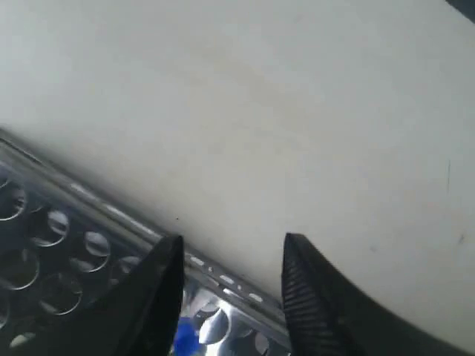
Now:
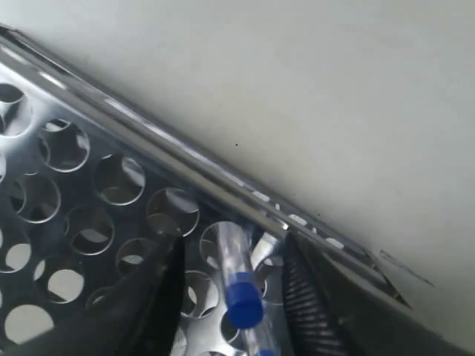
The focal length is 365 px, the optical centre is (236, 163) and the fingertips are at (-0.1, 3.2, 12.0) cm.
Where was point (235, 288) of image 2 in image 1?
[180, 327]
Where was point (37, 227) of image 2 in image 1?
[17, 292]
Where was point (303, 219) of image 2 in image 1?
[230, 279]
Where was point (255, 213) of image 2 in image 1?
[194, 273]
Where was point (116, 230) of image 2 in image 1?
[82, 293]
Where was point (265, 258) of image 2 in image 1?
[201, 307]
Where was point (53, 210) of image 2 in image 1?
[32, 277]
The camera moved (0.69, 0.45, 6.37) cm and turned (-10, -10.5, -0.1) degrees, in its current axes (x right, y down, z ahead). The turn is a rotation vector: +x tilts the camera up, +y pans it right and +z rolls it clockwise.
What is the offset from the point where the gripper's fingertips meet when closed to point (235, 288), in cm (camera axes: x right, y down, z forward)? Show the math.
Same point in image 1: (180, 327)
Lens distortion: small
Corrected for the turn = (180, 327) rotated by (10, 10.5, 0.1) degrees = (249, 254)
Disparity in y = 254 − 288 = -34 px
Pixels from centre = 254 − 163 = 91 px
Depth = (focal length × move down − pixels from centre × move ahead) ÷ disparity = (365 × 0.45 − 91 × 6.37) ÷ (-34) = (164.25 − 579.67) ÷ (-34) = -415.42 ÷ (-34) = 12.2 cm
Right of the camera = (x − centre x) × depth ÷ focal length = (235 − 236) × 12.2 ÷ 365 = 0.0 cm
Down from the camera = (y − centre y) × depth ÷ focal length = (288 − 163) × 12.2 ÷ 365 = 4.2 cm
From the fingertips = (right, down, depth) − fingertips = (0.0, 4.2, 12.2) − (-0.1, 3.2, 12.0) = (0.1, 1.0, 0.2) cm
Between the fingers? yes
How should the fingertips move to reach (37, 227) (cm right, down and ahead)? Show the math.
Same point in image 1: (17, 292)
Lens distortion: small
Corrected for the turn = (17, 292) rotated by (10, 10.5, 0.1) degrees = (107, 216)
Disparity in x = 107 − 37 = 70 px
Pixels from centre = 107 − 236 = -129 px
Depth = (focal length × move right − pixels from centre × move ahead) ÷ disparity = (365 × 0.69 − (-129) × 6.37) ÷ 70 = (251.85 − (-821.73)) ÷ 70 = 1073.58 ÷ 70 = 15.3 cm
Right of the camera = (x − centre x) × depth ÷ focal length = (37 − 236) × 15.3 ÷ 365 = -8.3 cm
Down from the camera = (y − centre y) × depth ÷ focal length = (227 − 163) × 15.3 ÷ 365 = 2.7 cm
From the fingertips = (right, down, depth) − fingertips = (-8.3, 2.7, 15.3) − (-0.1, 3.2, 12.0) = (-8.2, -0.5, 3.3) cm
Between the fingers? no
